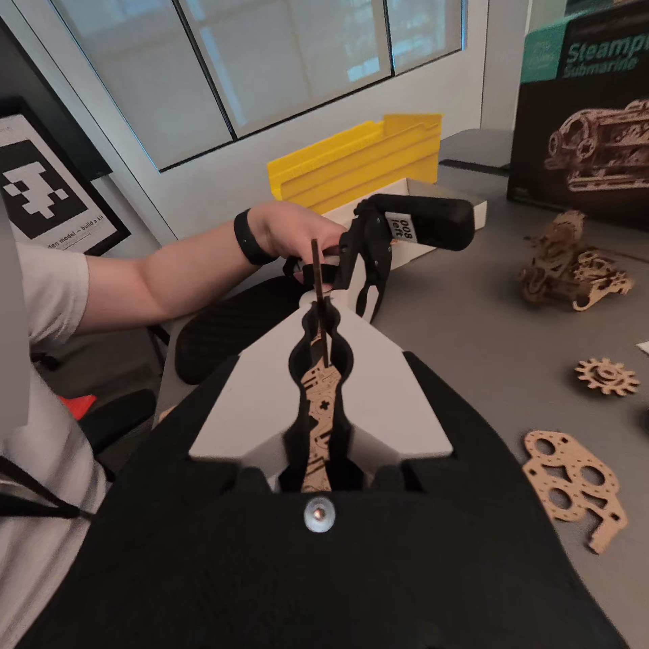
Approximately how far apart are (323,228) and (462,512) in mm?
265

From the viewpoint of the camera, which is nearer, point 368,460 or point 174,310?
point 368,460

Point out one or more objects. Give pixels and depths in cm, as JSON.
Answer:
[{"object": "white box", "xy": [433, 189], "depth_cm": 41.7}, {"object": "dark kit box", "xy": [579, 123], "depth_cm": 27.0}, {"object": "wooden gear", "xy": [605, 376], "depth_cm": 17.5}, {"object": "half-built wooden model", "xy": [572, 267], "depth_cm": 21.3}, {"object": "yellow tray", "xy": [354, 161], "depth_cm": 43.1}, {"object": "perforated wooden plate", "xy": [576, 488], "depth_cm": 14.8}]

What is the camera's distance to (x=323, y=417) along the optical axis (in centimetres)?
22.5

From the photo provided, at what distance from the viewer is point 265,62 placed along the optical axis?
2.19 m

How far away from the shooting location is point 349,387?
0.08 m

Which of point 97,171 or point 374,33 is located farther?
point 374,33

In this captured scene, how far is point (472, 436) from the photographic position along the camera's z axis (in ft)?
0.22

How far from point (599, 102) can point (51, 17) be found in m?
3.01

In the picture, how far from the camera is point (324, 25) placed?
7.135 ft

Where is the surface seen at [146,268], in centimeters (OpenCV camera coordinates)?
(-24.0, -7.5, 36.8)

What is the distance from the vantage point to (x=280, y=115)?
2.40 metres

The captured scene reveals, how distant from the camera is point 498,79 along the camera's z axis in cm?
252.1

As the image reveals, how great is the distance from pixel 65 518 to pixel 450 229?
16.95 inches

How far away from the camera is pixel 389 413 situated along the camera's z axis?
7.4cm

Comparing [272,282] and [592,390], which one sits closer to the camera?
[592,390]

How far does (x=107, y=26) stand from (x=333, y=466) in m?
3.07

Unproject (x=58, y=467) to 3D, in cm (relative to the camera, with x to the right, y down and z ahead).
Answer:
(-25.6, 13.8, 26.3)
